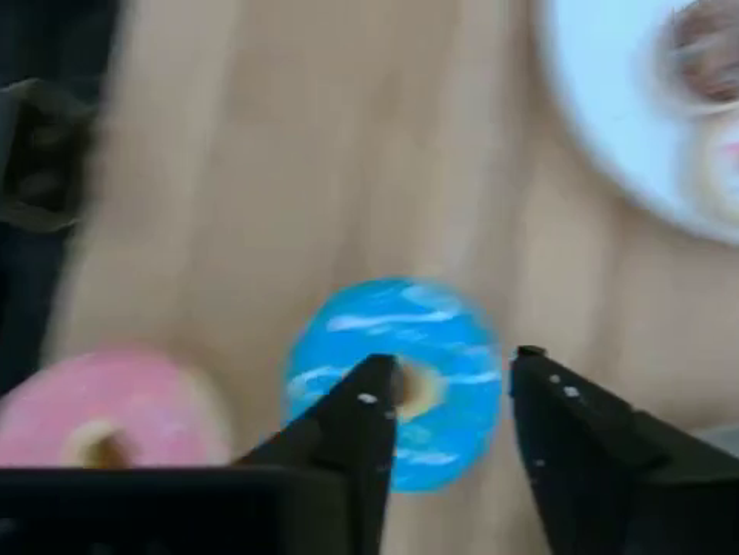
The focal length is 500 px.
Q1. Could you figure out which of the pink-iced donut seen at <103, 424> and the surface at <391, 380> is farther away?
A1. the pink-iced donut seen at <103, 424>

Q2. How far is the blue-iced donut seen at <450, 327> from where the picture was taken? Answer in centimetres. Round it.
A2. approximately 17 cm

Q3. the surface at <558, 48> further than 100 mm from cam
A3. yes

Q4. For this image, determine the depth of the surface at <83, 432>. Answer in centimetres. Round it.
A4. approximately 17 cm

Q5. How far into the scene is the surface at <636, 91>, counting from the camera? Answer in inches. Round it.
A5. approximately 8 in

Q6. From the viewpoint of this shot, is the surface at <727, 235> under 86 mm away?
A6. no

